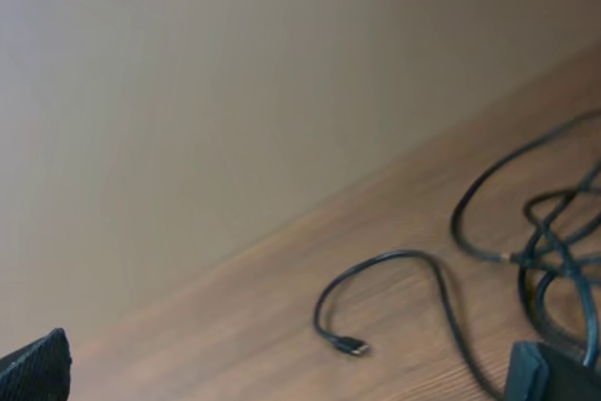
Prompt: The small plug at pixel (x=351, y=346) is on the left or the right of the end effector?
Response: I'm going with right.

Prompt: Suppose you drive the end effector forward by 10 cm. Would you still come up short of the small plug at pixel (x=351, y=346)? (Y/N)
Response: Y

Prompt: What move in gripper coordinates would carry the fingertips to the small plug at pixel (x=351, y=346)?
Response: The gripper should go 4.4 cm right, 19.6 cm down and 21.7 cm forward.

